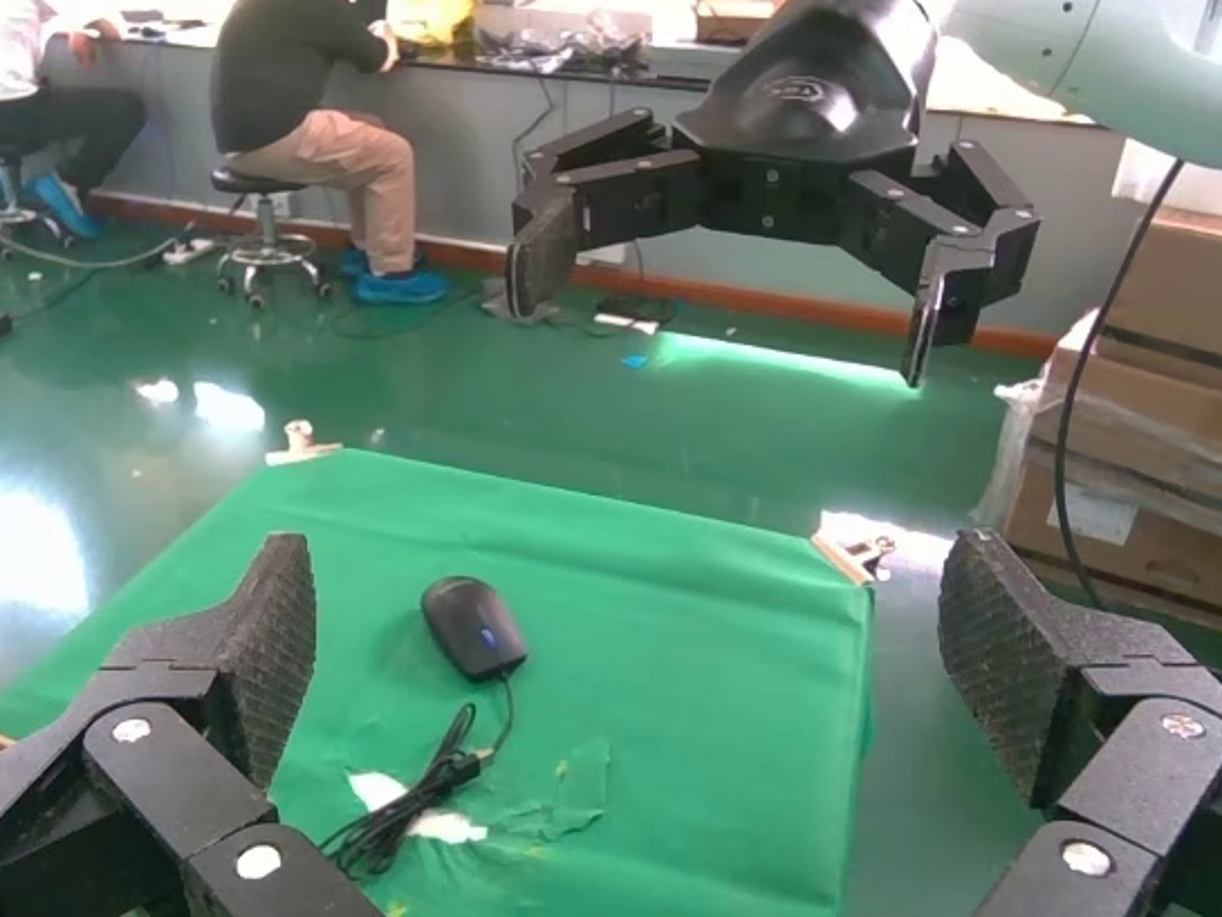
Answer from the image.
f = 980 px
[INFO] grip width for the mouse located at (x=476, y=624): 56 millimetres
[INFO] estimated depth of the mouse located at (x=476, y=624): 706 millimetres
